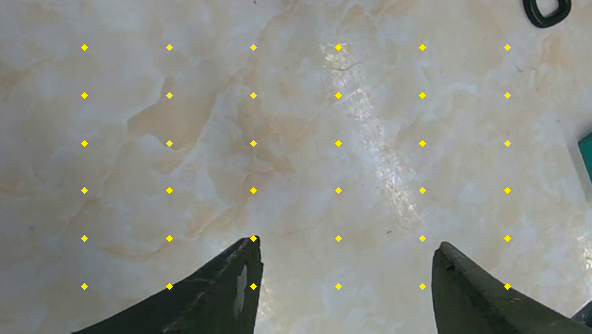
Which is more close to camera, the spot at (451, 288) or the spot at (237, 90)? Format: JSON {"estimate": "spot at (451, 288)"}
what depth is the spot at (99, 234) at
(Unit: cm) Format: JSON {"estimate_cm": 22.8}
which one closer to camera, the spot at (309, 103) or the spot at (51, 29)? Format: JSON {"estimate": "spot at (51, 29)"}
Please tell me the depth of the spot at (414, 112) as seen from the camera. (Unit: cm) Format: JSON {"estimate_cm": 27.0}
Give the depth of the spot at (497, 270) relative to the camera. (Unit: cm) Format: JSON {"estimate_cm": 29.7}
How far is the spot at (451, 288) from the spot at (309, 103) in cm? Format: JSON {"estimate_cm": 15.4}
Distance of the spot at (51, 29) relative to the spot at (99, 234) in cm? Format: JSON {"estimate_cm": 9.1}
